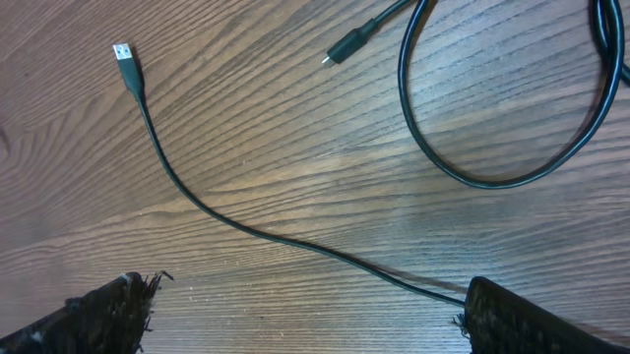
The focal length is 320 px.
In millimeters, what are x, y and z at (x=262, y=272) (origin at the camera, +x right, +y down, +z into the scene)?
(-41, 81, 264)

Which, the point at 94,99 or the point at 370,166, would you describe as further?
the point at 94,99

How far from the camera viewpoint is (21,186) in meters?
0.390

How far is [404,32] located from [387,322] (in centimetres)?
19.5

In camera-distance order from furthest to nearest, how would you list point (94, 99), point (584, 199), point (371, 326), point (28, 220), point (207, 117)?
1. point (28, 220)
2. point (94, 99)
3. point (207, 117)
4. point (371, 326)
5. point (584, 199)

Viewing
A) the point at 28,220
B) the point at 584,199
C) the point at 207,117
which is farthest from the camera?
the point at 28,220

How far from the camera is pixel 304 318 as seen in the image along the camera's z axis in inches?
10.03

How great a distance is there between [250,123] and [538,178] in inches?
7.58

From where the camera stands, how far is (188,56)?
260 mm

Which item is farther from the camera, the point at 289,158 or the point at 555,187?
the point at 289,158

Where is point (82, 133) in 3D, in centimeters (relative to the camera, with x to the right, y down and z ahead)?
(-23.9, -4.4, 32.9)

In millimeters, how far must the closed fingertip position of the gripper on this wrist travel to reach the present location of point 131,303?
48

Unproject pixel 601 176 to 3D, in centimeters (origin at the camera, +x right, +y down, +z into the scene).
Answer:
(15.3, 0.1, 16.7)

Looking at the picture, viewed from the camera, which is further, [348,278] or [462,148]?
[348,278]

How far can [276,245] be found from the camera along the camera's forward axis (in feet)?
0.836

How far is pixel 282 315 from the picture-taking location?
0.863ft

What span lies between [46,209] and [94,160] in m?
0.116

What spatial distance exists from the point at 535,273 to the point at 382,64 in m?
0.156

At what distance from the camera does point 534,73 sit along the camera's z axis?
172mm

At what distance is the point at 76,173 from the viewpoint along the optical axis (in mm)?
343

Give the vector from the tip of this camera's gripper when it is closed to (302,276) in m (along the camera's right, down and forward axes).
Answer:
(-0.007, 0.044, 0.155)

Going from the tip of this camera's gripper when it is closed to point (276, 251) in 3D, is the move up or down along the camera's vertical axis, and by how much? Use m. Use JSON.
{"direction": "down", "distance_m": 0.026}

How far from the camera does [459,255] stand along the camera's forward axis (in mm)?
202

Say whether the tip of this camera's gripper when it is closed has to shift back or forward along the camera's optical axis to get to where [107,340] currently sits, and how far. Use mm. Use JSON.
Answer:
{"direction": "back", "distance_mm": 21}

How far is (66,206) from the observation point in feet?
1.178

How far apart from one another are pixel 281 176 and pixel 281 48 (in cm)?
9.3

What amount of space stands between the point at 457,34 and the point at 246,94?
149 mm
